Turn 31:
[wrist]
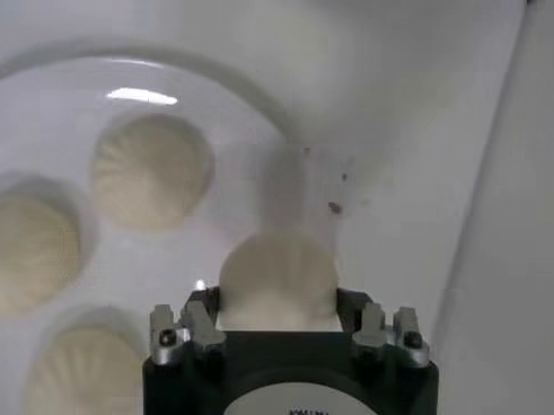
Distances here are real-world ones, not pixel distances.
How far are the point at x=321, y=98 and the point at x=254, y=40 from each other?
Approximately 8 centimeters
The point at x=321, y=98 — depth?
Approximately 33 centimeters
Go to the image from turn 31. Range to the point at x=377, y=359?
Approximately 15 centimeters
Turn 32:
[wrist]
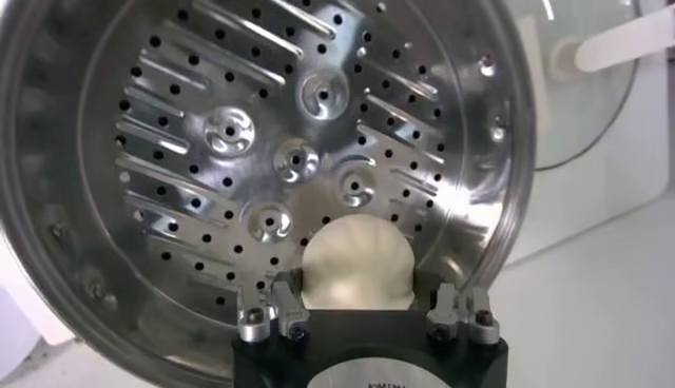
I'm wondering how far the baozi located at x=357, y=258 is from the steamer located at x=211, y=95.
Approximately 15 centimeters
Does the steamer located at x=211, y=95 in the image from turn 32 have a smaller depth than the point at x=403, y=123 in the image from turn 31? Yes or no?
Yes
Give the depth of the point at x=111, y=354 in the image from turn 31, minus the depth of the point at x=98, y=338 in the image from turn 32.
7 centimeters
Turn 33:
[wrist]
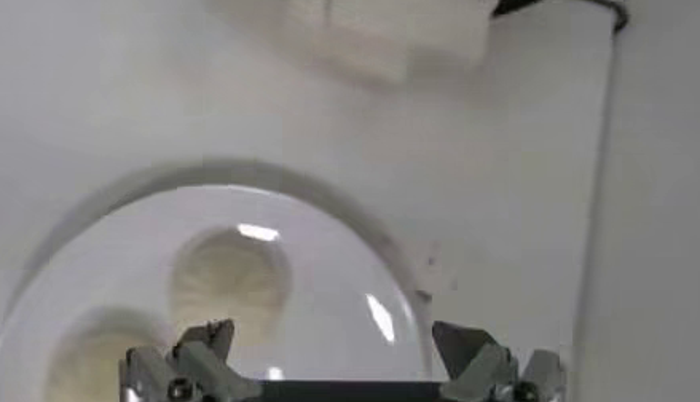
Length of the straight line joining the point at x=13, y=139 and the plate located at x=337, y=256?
Approximately 25 centimeters
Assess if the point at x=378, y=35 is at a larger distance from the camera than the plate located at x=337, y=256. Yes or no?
No
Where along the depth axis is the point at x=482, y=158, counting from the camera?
Approximately 47 centimeters
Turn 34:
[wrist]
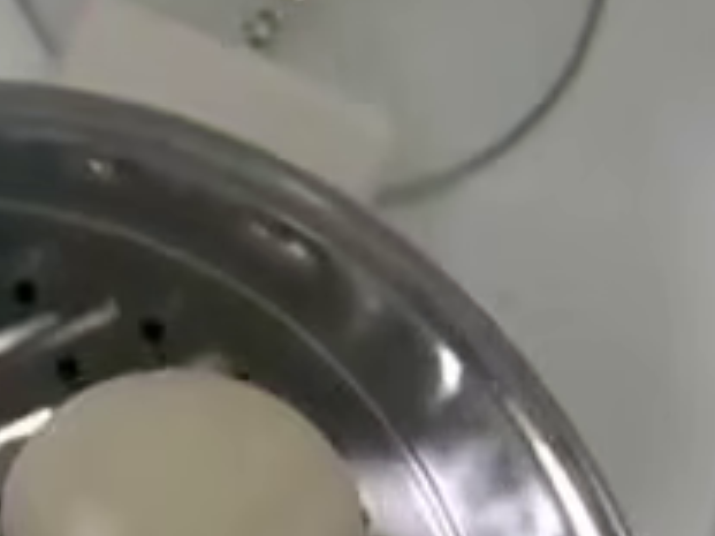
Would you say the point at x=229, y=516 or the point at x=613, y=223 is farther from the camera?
The point at x=613, y=223
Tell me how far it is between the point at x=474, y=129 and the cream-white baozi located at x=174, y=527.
Approximately 32 centimeters
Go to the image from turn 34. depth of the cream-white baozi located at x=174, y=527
Approximately 22 centimeters
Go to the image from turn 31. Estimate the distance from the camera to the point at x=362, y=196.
Approximately 35 centimeters
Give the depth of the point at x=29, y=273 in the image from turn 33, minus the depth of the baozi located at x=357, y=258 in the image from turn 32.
13 centimeters
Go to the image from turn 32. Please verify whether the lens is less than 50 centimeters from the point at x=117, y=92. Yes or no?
Yes
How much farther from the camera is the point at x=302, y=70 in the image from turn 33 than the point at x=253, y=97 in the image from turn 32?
19 centimeters
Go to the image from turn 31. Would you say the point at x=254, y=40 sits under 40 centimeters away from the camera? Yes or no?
Yes
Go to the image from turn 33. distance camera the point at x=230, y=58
Approximately 42 centimeters
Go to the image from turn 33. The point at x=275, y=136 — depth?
Approximately 42 centimeters
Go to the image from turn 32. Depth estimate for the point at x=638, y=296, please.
Approximately 40 centimeters
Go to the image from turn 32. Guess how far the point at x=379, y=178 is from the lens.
Approximately 28 centimeters
